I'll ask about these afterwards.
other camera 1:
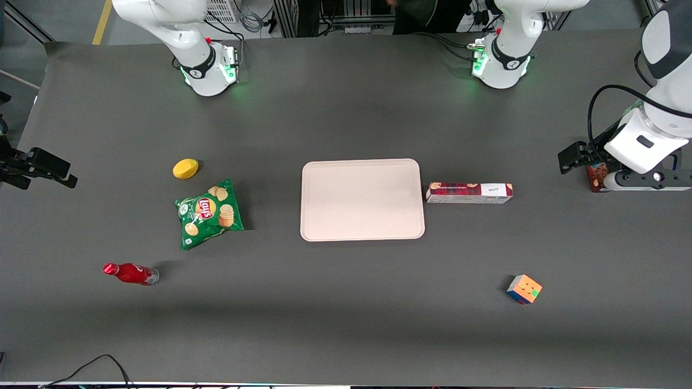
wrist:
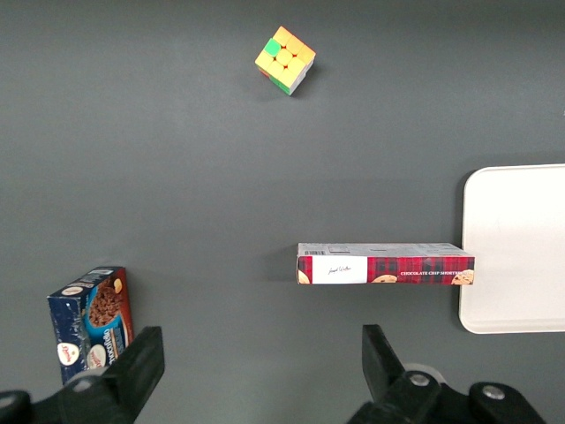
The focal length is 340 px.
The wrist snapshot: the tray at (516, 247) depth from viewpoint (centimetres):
53
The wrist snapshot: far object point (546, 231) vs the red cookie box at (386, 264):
point (546, 231)
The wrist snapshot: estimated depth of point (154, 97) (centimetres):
50
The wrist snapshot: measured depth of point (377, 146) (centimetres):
51
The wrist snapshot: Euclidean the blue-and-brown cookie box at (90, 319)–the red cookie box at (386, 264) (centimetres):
40
